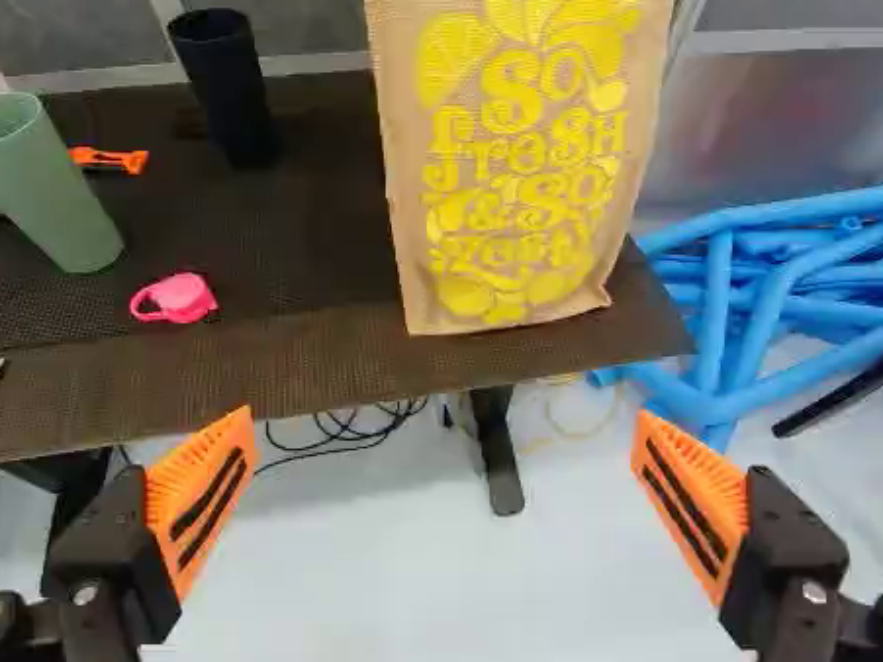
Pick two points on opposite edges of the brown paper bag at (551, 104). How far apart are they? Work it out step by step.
Real span: about 20.9 cm
Edge pixels: (381, 126), (659, 91)
Span in pixels = sqrt((659 - 381)^2 + (126 - 91)^2) = 280 px
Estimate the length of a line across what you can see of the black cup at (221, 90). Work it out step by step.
Real span: about 7.7 cm
Edge pixels: (199, 98), (262, 77)
Span in pixels = sqrt((262 - 199)^2 + (98 - 77)^2) = 66 px
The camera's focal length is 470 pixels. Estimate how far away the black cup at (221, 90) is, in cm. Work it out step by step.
Distance = focal length * real span / span in pixels = 470 * 7.7 / 66 = 54.8 cm
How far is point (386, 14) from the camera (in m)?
0.281
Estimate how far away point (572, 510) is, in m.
0.999
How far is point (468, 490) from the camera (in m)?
1.013
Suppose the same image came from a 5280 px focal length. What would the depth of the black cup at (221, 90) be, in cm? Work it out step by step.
Distance = focal length * real span / span in pixels = 5280 * 7.7 / 66 = 616.0 cm
